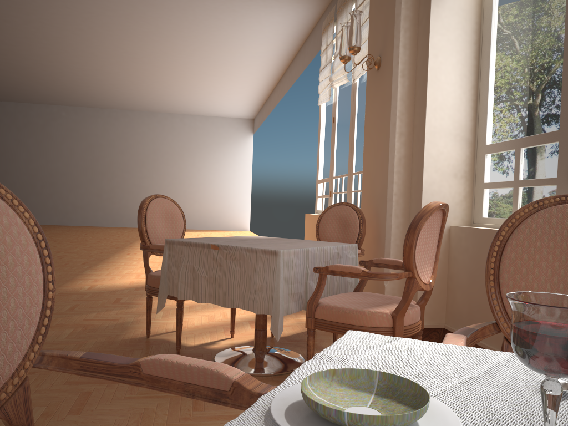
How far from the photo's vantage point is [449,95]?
316 cm

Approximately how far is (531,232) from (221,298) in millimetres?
1615

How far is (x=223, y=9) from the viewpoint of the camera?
783 centimetres

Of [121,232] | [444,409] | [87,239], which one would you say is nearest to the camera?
[444,409]

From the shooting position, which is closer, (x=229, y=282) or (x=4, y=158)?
(x=229, y=282)

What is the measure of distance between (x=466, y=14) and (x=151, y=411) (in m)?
2.95

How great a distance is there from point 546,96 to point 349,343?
239 centimetres

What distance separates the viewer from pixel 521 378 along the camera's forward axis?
589mm

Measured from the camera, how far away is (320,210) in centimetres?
714

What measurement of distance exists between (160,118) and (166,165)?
1.61m

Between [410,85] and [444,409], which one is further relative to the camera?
[410,85]

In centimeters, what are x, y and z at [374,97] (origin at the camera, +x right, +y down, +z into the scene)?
(67, -90, 365)

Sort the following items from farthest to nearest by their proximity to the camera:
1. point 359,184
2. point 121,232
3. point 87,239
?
point 121,232
point 87,239
point 359,184

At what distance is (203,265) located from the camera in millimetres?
2517

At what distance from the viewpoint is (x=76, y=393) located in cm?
221

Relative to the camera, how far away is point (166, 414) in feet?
6.66

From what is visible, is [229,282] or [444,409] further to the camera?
[229,282]

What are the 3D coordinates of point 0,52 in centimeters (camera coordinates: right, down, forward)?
(-616, -361, 1070)

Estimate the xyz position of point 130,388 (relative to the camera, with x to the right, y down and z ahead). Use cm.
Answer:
(-72, 79, 230)

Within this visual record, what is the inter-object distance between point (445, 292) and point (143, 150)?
15180 mm

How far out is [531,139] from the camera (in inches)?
105

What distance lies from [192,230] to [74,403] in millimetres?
14668

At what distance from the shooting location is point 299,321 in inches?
150
